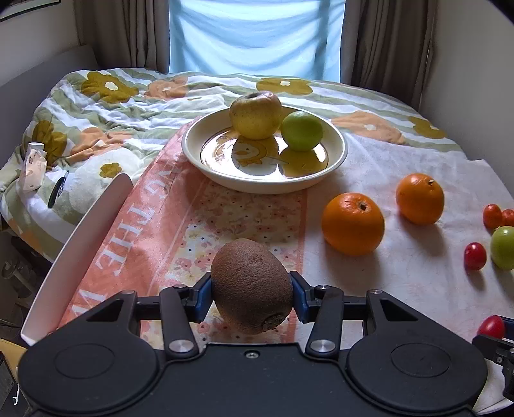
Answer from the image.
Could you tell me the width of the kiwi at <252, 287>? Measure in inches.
Approx. 1.7 in

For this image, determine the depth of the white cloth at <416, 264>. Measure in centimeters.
Approx. 18.9 cm

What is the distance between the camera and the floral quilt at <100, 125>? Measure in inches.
Approx. 30.4 in

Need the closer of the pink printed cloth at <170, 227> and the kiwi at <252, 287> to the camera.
The kiwi

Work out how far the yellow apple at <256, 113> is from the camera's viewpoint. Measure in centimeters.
Approx. 27.3 cm

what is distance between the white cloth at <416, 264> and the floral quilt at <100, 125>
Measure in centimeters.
Approx. 106.4 cm

